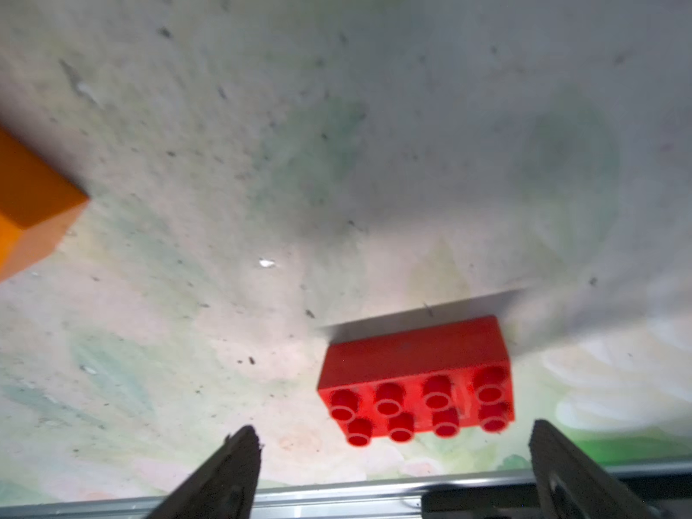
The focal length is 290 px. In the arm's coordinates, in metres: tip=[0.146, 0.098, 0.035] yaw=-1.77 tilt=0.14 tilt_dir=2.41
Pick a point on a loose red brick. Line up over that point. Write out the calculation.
Loose red brick: at (418, 382)
Where the gripper would land: (390, 420)
Error right in the image ≈ 0.008 m
Error up in the image ≈ 0.014 m
Image right, in the arm's axes = (cos(yaw), sin(yaw)) = (cos(-1.77), sin(-1.77)) = (-0.198, -0.980)
Image up, in the arm's axes = (-sin(yaw), cos(yaw)) = (0.980, -0.198)
Move = error right × image right + error up × image up = 0.008 × (-0.198, -0.980) + 0.014 × (0.980, -0.198) = (0.012, -0.011) m
Goal = tip + move = (0.146, 0.098) + (0.012, -0.011) = (0.158, 0.087) m
Distance to move = √(0.012² + (-0.011)²) = 0.016 m
Lined up already (within 0.02 m)? 0.016 < 0.02, so yes
